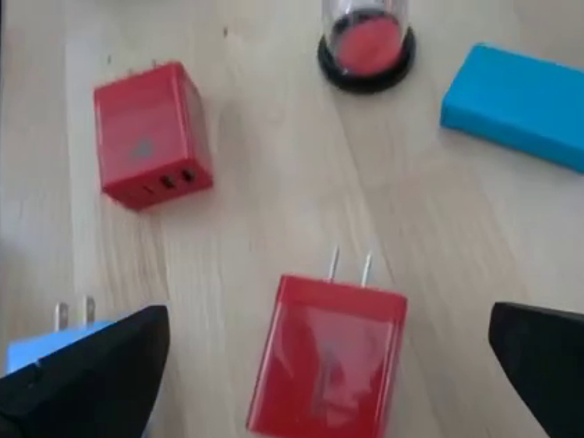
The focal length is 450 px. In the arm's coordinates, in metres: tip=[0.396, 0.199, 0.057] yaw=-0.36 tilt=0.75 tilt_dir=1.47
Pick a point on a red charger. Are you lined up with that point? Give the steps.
Red charger: pixel (320, 401)
Spot straight below the gripper: (357, 350)
Offset right in the picture ~ -0.013 m
Offset up in the picture ~ -0.016 m
Picture right, in the arm's axes = (cos(yaw), sin(yaw)) = (cos(-0.36), sin(-0.36)) = (0.936, -0.352)
Picture up, in the arm's axes = (-sin(yaw), cos(yaw)) = (0.352, 0.936)
Move = offset right * picture right + offset up * picture up = -0.013 * (0.936, -0.352) + (-0.016) * (0.352, 0.936) = (-0.018, -0.010) m
New position = tip + move = (0.396, 0.199) + (-0.018, -0.010) = (0.378, 0.189) m
Distance to move = sqrt((-0.018)**2 + (-0.010)**2) = 0.021 m
Lined up (within 0.02 m)? 0.021 >= 0.02, so no
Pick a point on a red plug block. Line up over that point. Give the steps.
Red plug block: pixel (148, 104)
Spot straight below the gripper: (357, 350)
Offset right in the picture ~ -0.089 m
Offset up in the picture ~ 0.111 m
Picture right, in the arm's axes = (cos(yaw), sin(yaw)) = (cos(-0.36), sin(-0.36)) = (0.936, -0.352)
Picture up, in the arm's axes = (-sin(yaw), cos(yaw)) = (0.352, 0.936)
Move = offset right * picture right + offset up * picture up = -0.089 * (0.936, -0.352) + 0.111 * (0.352, 0.936) = (-0.044, 0.135) m
New position = tip + move = (0.396, 0.199) + (-0.044, 0.135) = (0.352, 0.334) m
Distance to move = sqrt((-0.044)**2 + 0.135**2) = 0.142 m
Lined up before the move (within 0.02 m)? 0.142 >= 0.02, so no
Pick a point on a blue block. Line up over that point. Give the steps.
Blue block: pixel (540, 106)
Spot straight below the gripper: (357, 350)
Offset right in the picture ~ 0.075 m
Offset up in the picture ~ 0.093 m
Picture right, in the arm's axes = (cos(yaw), sin(yaw)) = (cos(-0.36), sin(-0.36)) = (0.936, -0.352)
Picture up, in the arm's axes = (-sin(yaw), cos(yaw)) = (0.352, 0.936)
Move = offset right * picture right + offset up * picture up = 0.075 * (0.936, -0.352) + 0.093 * (0.352, 0.936) = (0.103, 0.061) m
New position = tip + move = (0.396, 0.199) + (0.103, 0.061) = (0.499, 0.260) m
Distance to move = sqrt(0.103**2 + 0.061**2) = 0.120 m
Lined up before the move (within 0.02 m)? 0.120 >= 0.02, so no
